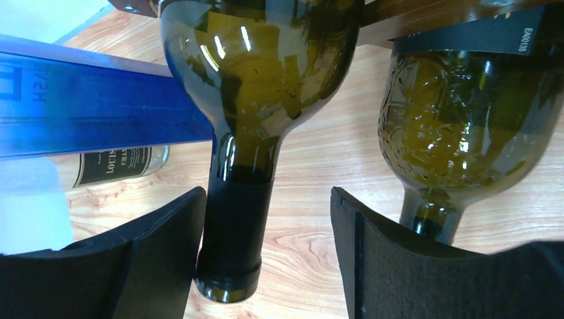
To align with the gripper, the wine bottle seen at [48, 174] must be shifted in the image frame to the right.
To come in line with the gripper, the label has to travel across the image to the right.
